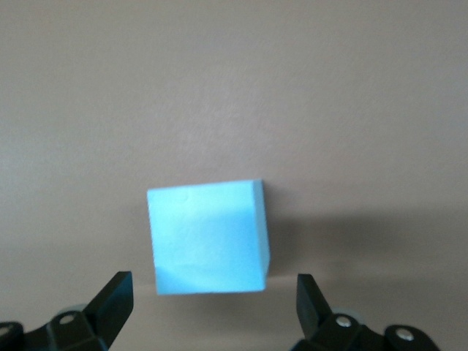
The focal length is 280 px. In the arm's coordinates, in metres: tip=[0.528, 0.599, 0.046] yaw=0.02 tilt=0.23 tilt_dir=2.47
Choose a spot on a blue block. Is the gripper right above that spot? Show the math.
Blue block: pixel (208, 238)
Going straight down, the gripper lands at: (217, 279)
Error right in the picture ≈ 0.000 m
Error up in the picture ≈ 0.027 m
Picture right, in the arm's axes = (cos(yaw), sin(yaw)) = (cos(0.02), sin(0.02)) = (1.000, 0.020)
Picture up, in the arm's axes = (-sin(yaw), cos(yaw)) = (-0.020, 1.000)
Move = error right * picture right + error up * picture up = 0.000 * (1.000, 0.020) + 0.027 * (-0.020, 1.000) = (-0.001, 0.027) m
Goal = tip + move = (0.528, 0.599) + (-0.001, 0.027) = (0.527, 0.626) m
Distance to move = sqrt((-0.001)^2 + 0.027^2) = 0.027 m
Lined up (within 0.02 m)? 0.027 >= 0.02, so no
